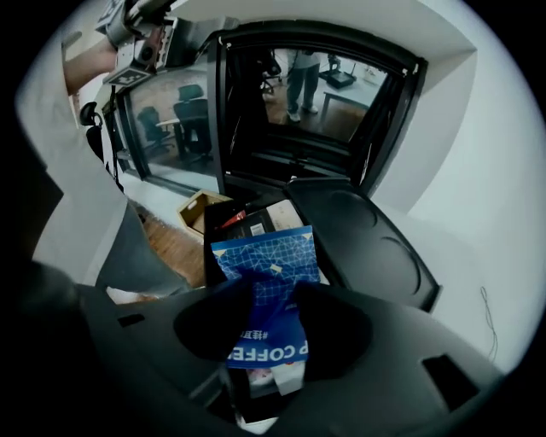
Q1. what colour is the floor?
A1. the floor is brown.

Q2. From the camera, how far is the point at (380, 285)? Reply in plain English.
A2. Close to 9.7 cm.

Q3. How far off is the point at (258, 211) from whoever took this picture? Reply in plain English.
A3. About 20.2 cm.

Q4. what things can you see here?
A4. a coffee bag, an open bin, gripper fingers, windows, office chairs, people's legs

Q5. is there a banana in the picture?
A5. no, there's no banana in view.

